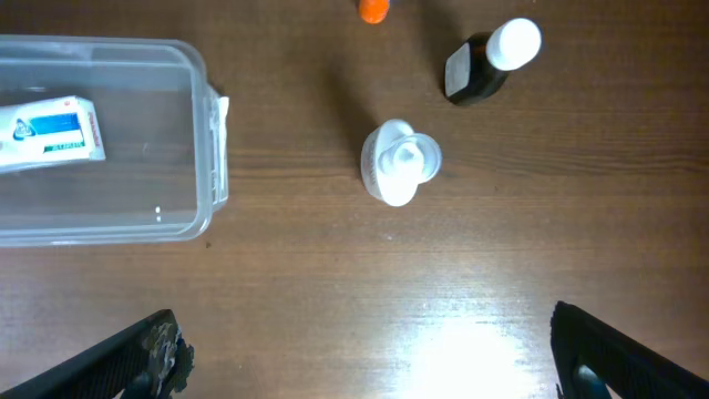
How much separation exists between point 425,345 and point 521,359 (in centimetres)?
10.7

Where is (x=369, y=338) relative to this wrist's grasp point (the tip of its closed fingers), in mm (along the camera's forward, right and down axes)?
(270, 19, 108)

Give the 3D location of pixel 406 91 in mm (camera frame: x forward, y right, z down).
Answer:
(349, 53, -104)

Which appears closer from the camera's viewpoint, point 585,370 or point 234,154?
point 585,370

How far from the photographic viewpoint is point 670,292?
0.391m

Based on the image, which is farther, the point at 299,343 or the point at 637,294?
the point at 637,294

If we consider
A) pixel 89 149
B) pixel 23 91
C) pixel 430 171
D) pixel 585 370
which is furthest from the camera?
pixel 23 91

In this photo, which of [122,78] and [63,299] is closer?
[122,78]

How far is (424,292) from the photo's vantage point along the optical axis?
367 millimetres

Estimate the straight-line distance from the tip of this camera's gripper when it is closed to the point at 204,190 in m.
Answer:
0.182

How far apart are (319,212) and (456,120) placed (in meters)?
0.163

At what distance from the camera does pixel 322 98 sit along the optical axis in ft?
1.125

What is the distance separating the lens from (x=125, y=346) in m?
0.072

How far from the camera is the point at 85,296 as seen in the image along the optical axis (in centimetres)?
33.6

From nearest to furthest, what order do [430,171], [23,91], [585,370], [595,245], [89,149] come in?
1. [585,370]
2. [430,171]
3. [89,149]
4. [23,91]
5. [595,245]

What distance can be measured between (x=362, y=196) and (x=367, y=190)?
0.044ft

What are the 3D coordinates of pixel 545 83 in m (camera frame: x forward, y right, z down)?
(0.361, 0.196, -0.116)

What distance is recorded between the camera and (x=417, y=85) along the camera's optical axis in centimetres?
34.9

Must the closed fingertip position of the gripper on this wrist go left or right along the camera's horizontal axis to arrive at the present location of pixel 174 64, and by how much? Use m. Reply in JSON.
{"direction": "left", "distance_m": 0.131}

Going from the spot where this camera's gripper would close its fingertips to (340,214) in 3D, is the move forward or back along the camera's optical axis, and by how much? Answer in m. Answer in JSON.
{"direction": "forward", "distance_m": 0.258}

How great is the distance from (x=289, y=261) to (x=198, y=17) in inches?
9.51

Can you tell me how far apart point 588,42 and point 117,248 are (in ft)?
1.658

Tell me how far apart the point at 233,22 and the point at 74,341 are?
33.6 centimetres

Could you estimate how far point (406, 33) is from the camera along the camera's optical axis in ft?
1.137

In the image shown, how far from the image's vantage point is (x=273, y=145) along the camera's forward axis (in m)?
0.341

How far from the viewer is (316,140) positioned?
34.5 centimetres

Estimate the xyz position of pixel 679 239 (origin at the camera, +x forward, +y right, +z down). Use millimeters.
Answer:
(388, 357, 45)
